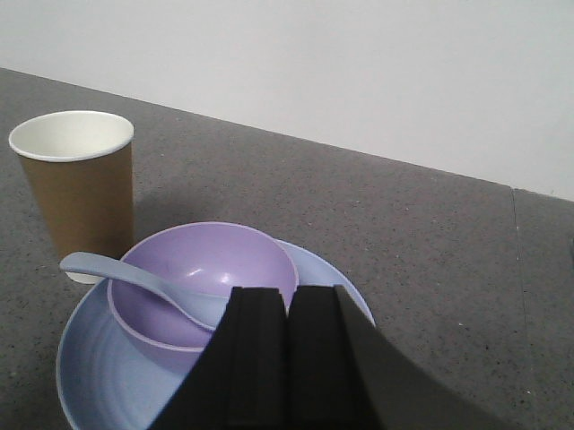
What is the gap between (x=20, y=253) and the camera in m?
0.417

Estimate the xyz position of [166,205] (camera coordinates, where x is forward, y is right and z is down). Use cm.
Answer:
(50.6, -13.7, 0.5)

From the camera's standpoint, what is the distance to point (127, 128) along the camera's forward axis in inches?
14.53

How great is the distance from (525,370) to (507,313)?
6.1 cm

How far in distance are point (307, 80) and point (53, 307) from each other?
17.61 inches

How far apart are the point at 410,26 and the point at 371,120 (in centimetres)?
13.5

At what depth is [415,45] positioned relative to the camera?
1.890 ft

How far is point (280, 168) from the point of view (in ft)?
1.980

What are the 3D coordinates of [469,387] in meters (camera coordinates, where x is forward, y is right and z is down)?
(0.337, 0.137, 0.140)

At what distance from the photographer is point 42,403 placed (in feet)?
0.966

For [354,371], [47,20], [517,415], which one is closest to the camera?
[354,371]

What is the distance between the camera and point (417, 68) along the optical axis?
0.588 meters

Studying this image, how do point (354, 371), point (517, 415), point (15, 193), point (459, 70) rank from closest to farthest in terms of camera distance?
1. point (354, 371)
2. point (517, 415)
3. point (15, 193)
4. point (459, 70)

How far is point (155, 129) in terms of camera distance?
0.679m

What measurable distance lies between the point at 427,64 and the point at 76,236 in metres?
0.464

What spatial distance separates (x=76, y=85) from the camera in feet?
2.672

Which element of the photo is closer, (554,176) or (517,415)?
(517,415)

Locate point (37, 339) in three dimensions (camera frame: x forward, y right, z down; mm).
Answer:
(338, -188, 104)

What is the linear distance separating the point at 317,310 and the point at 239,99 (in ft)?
2.094

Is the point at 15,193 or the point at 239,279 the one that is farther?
the point at 15,193

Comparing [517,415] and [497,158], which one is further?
[497,158]

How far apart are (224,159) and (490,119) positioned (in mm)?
356

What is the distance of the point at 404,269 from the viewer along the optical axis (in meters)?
0.446
